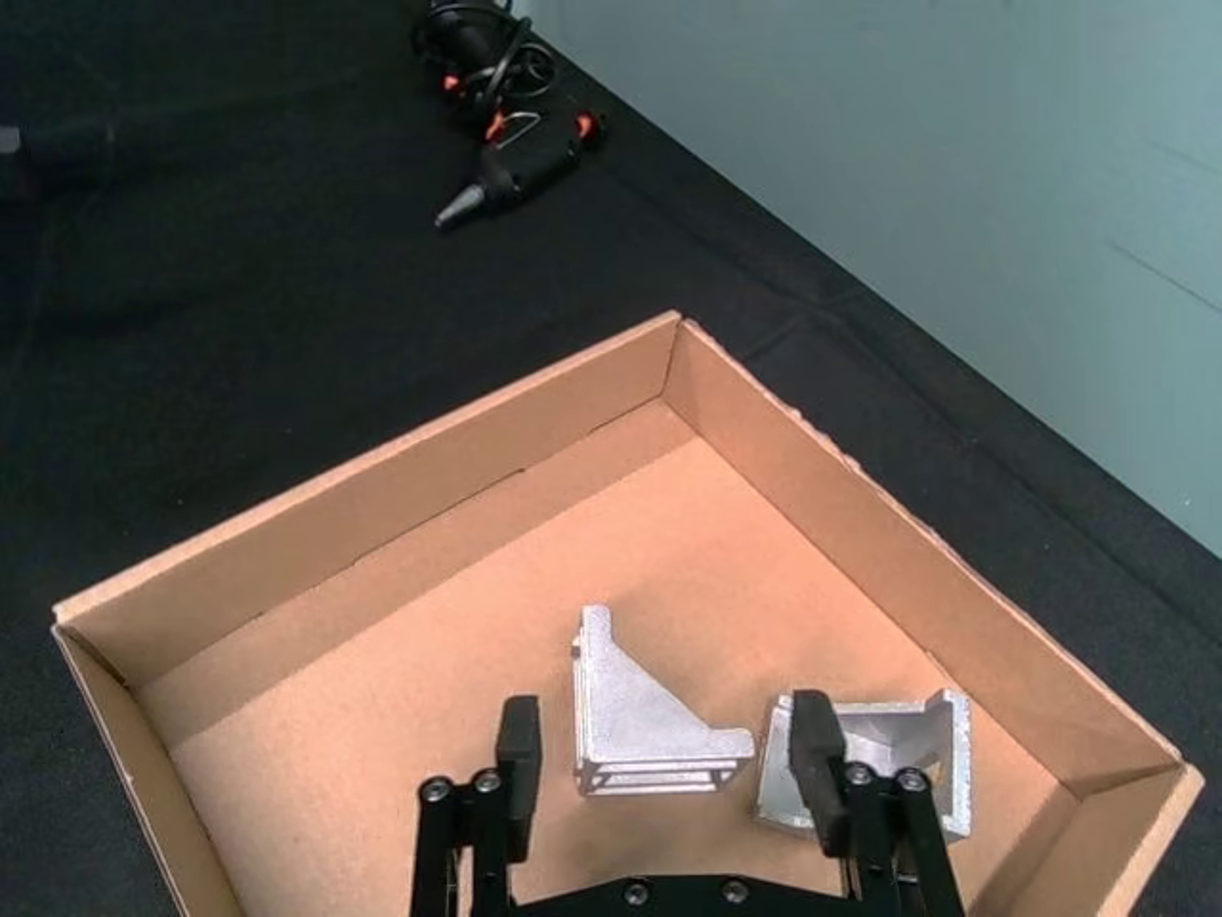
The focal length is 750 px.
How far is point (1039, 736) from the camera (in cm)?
22.1
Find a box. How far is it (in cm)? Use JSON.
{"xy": [319, 654], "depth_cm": 21.2}
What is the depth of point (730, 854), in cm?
19.5
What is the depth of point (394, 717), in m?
0.20
